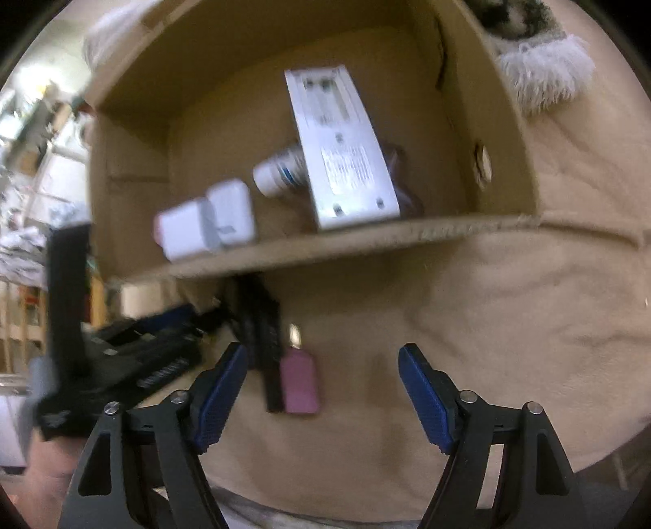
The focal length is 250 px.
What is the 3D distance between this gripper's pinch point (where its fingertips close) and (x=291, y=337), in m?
0.048

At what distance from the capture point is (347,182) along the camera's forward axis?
12.4 cm

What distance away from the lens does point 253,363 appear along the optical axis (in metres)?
0.168

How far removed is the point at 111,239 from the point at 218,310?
123 mm

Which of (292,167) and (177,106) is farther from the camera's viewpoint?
(177,106)

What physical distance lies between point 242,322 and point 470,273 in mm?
157

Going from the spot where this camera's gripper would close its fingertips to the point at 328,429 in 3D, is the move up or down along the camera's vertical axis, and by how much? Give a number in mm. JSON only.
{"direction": "down", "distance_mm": 66}

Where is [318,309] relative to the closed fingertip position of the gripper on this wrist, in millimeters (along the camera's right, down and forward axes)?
(-5, -18, 37)

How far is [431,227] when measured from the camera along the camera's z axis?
71 millimetres

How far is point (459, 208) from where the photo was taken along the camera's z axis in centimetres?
13.8

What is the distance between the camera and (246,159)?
186mm

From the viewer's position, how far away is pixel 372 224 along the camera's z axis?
128mm

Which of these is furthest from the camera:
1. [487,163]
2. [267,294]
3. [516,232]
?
[267,294]

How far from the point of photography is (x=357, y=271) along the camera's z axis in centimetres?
16.0

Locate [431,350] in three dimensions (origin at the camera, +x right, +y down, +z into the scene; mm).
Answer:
(64, 41, 136)

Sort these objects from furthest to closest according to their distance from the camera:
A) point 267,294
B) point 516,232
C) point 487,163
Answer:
point 267,294, point 516,232, point 487,163

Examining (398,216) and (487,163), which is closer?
(487,163)

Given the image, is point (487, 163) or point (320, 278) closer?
point (487, 163)

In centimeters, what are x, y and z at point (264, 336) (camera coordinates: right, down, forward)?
(-4.1, 3.8, 16.7)

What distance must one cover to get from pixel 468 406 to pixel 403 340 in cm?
7.8

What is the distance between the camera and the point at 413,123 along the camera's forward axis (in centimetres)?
13.8

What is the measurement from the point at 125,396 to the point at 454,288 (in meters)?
0.189

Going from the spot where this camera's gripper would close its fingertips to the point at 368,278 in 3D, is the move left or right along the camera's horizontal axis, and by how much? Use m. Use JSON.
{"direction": "right", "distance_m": 0.027}

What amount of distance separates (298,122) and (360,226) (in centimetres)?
7.1

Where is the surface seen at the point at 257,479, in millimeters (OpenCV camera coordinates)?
(-59, 176, 166)

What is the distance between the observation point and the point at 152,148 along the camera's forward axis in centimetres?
19.3

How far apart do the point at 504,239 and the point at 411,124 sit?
98mm
